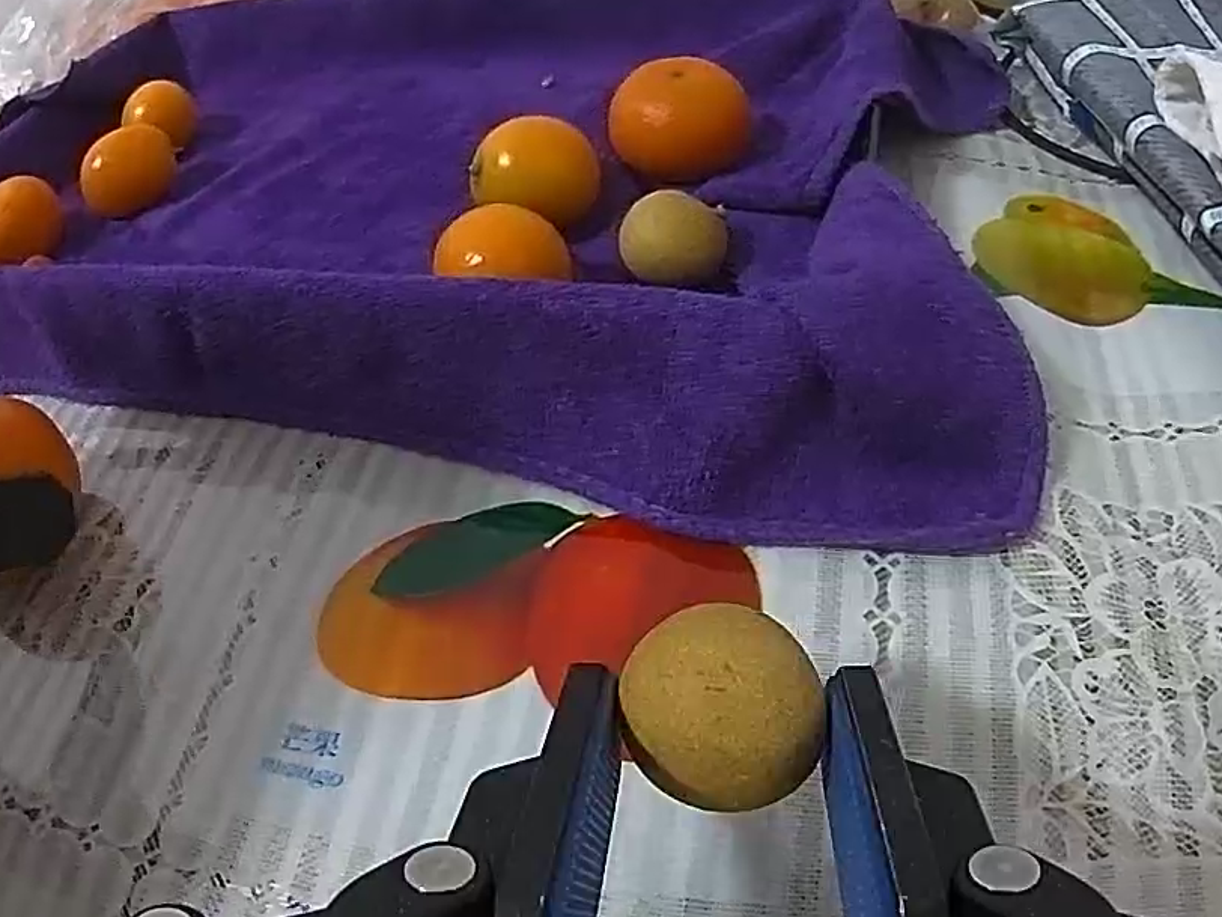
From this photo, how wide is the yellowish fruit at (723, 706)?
2.4 cm
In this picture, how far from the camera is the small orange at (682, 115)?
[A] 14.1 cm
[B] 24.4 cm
[B] 24.4 cm
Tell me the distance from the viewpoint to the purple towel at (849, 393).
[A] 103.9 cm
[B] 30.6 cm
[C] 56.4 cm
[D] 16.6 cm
[D] 16.6 cm
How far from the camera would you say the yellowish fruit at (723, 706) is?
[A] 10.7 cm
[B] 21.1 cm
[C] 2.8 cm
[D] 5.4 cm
[A] 10.7 cm
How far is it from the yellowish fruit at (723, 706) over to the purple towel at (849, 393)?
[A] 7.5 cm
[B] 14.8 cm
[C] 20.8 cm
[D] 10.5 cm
[A] 7.5 cm
